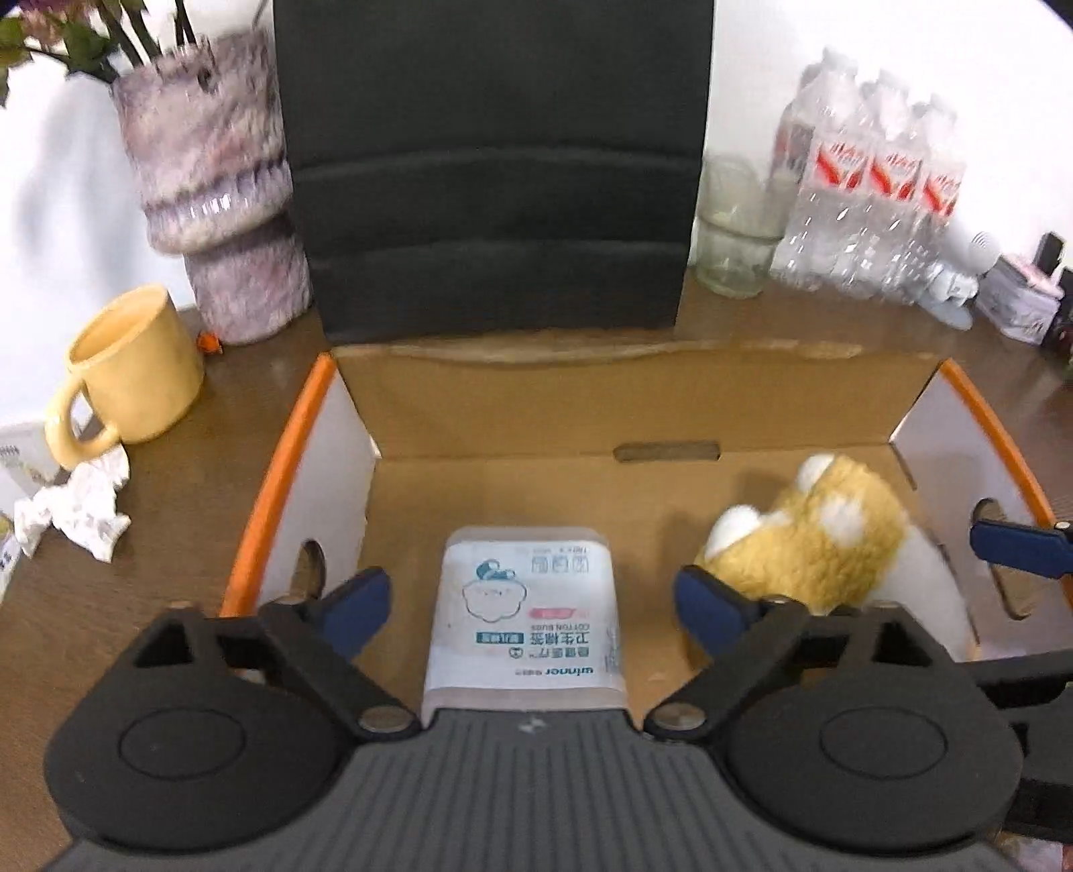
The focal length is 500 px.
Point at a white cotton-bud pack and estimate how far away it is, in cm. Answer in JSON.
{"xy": [526, 616], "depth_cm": 15.6}
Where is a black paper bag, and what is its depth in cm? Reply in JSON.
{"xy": [493, 168], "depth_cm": 26.3}
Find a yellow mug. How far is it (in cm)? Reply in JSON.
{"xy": [124, 365], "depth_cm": 23.8}
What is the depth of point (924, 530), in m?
0.216
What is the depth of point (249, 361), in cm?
33.1
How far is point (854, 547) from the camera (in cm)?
15.7
